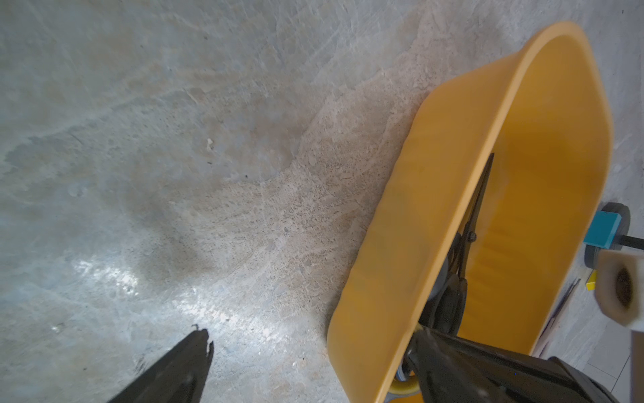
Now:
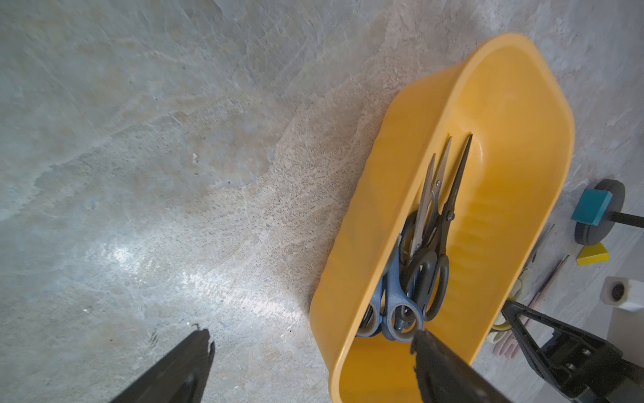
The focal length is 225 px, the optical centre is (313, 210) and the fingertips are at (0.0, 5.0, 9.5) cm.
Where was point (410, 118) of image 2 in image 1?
[454, 111]
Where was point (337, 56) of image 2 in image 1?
[370, 47]
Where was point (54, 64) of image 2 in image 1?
[49, 12]
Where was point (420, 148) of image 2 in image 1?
[477, 140]
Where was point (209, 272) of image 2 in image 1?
[215, 283]
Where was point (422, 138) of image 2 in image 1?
[478, 129]
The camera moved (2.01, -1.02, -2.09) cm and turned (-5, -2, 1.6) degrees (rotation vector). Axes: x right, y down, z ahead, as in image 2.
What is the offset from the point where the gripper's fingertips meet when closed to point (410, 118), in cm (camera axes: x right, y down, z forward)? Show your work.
Match in image 1: (454, 111)
Lens distortion: small
Corrected for the turn = (454, 111) rotated by (5, 2, -1.6) degrees = (469, 79)
Parallax in x = 469 - 410 = 59 px
Pixels from centre = 469 - 313 = 156 px
Depth = (focal length * move right - pixels from centre * move ahead) / parallax = (225 * 2.01 - 156 * (-2.09)) / 59 = (452.25 - (-326.04)) / 59 = 778.29 / 59 = 13.2 cm
Right of the camera ~ 5.7 cm
Down from the camera ~ -5.1 cm
Offset = (right, down, depth) - fingertips = (5.7, -5.1, 13.2) - (0.0, 5.0, 9.5) = (5.7, -10.1, 3.7) cm
Between the fingers? no
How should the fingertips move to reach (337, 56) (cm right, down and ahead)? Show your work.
Match in image 1: (370, 47)
Lens distortion: small
Corrected for the turn = (370, 47) rotated by (5, 2, -1.6) degrees = (378, 11)
Parallax in y = 11 - 56 = -45 px
Pixels from centre = 11 - 210 = -199 px
Depth = (focal length * move down - pixels from centre * move ahead) / parallax = (225 * (-1.02) - (-199) * (-2.09)) / (-45) = (-229.5 - 415.91) / (-45) = -645.41 / (-45) = 14.3 cm
Right of the camera ~ 1.6 cm
Down from the camera ~ -9.2 cm
Offset = (right, down, depth) - fingertips = (1.6, -9.2, 14.3) - (0.0, 5.0, 9.5) = (1.6, -14.2, 4.8) cm
Between the fingers? no
